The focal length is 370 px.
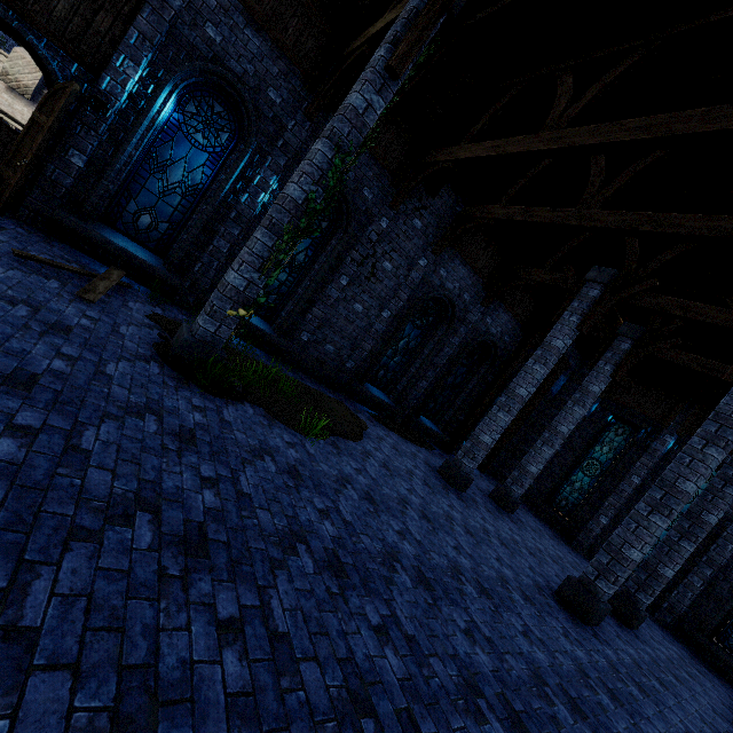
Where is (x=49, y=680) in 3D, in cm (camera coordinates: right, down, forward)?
(-142, 141, 165)

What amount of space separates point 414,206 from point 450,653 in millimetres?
10147

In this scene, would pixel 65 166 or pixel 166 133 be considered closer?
pixel 65 166

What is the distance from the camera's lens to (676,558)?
874 cm

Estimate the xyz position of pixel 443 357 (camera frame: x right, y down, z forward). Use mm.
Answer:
(2798, -311, 13266)

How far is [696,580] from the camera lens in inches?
457

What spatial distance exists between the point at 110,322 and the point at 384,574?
5199 mm

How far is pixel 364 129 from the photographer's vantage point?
5.54 m

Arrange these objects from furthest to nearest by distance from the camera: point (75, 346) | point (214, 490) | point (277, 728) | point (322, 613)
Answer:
point (75, 346) → point (214, 490) → point (322, 613) → point (277, 728)

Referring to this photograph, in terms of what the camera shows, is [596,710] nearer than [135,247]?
Yes

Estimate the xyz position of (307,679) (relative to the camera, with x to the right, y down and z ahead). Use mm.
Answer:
(-391, 2078, 2432)

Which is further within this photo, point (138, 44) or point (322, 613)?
point (138, 44)

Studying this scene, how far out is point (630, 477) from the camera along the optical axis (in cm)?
1399

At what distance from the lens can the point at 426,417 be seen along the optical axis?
1477 centimetres

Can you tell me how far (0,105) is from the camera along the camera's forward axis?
20016mm

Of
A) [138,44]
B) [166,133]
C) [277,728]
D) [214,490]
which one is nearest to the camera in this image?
[277,728]

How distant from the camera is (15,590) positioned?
1858 millimetres

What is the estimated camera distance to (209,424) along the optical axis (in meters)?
4.64

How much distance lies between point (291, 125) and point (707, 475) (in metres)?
11.2

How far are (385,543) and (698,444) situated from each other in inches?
258

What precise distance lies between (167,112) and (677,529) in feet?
49.4

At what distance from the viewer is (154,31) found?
22.3 ft

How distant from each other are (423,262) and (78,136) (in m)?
8.50
